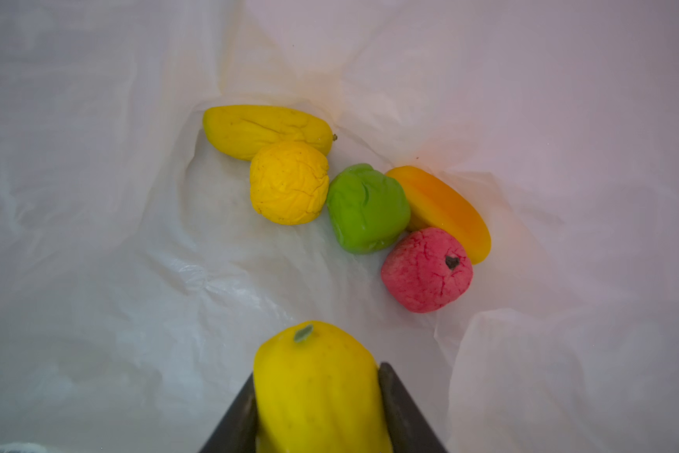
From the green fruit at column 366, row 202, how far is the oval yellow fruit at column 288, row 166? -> About 6.7 cm
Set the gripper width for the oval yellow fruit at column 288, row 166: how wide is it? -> About 6.4 cm
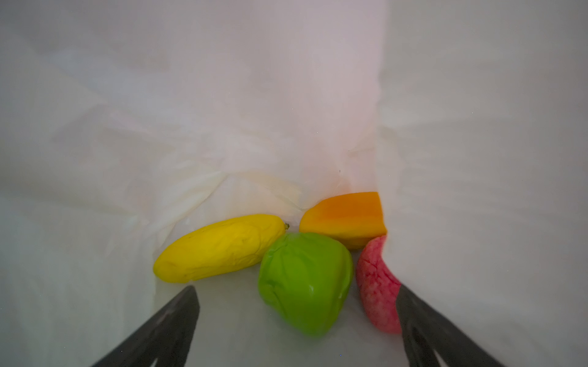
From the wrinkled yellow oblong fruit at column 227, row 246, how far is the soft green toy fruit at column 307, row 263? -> About 8.3 cm
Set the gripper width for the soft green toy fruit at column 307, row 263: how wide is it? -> About 7.2 cm
